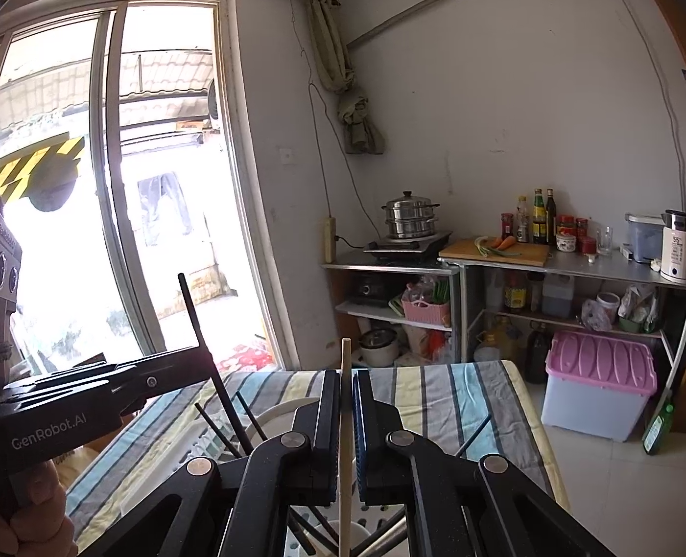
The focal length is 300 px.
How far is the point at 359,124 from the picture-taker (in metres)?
1.626

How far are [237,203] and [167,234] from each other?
1742mm

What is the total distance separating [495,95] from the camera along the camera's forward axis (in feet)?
3.843

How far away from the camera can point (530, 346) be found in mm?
1303

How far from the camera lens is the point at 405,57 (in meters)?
1.371

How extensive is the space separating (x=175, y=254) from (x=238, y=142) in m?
1.894

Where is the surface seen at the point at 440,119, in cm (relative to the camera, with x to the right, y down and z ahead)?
(52.4, -87.2, 141.0)

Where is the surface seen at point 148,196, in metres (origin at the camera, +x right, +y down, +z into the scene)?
(-1.870, -0.836, 2.409)

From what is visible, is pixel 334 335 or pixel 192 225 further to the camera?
pixel 192 225

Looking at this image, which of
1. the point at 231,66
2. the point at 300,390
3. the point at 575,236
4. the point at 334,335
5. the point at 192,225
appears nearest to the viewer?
the point at 300,390

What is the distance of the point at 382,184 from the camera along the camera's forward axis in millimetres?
1748

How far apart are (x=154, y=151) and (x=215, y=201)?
915 millimetres

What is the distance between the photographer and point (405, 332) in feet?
5.568

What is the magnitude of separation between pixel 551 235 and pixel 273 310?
142.8 cm

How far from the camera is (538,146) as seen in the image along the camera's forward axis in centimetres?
112.3

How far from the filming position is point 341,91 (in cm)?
156.7

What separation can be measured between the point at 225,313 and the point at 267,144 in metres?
2.209

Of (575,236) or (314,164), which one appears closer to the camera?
(575,236)

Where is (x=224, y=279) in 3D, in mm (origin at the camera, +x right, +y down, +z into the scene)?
(-1532, -9, 3719)

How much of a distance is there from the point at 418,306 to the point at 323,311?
1.832 ft

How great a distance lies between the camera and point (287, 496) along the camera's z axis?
0.061 meters

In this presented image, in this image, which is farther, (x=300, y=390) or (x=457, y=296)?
(x=457, y=296)

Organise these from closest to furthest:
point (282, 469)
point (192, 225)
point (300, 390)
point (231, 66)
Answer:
point (282, 469) → point (300, 390) → point (231, 66) → point (192, 225)
